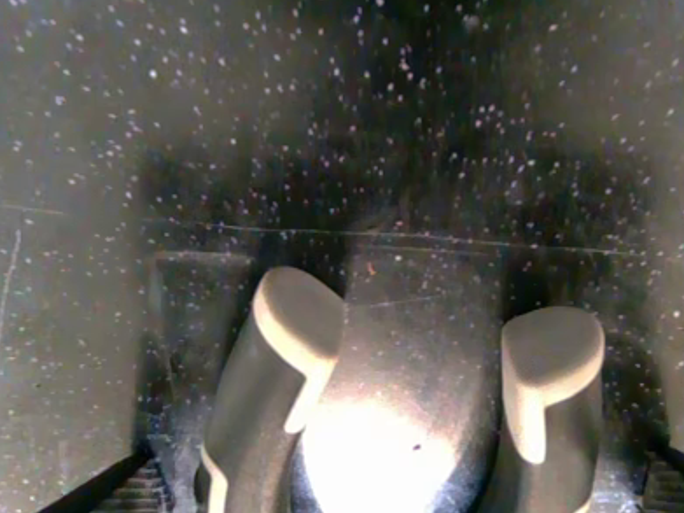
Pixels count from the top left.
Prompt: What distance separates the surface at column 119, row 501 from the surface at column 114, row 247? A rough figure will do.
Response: ~37 millimetres

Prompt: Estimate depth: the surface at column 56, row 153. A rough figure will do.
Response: Roughly 73 millimetres.

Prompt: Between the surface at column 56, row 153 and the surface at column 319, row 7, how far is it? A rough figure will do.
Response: Roughly 37 millimetres.

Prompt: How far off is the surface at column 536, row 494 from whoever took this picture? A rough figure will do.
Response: It's roughly 75 millimetres from the lens.

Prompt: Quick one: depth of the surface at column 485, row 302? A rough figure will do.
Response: Depth: 79 millimetres.

